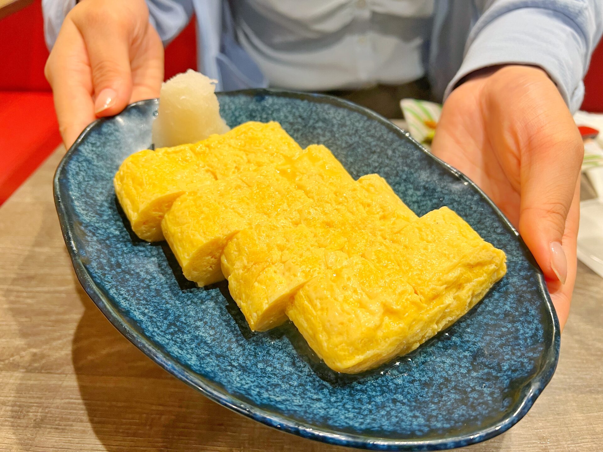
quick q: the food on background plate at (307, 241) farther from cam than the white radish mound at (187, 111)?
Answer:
No.
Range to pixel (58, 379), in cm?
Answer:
22.4
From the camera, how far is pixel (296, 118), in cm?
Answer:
29.2
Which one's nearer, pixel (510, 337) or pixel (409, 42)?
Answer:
pixel (510, 337)
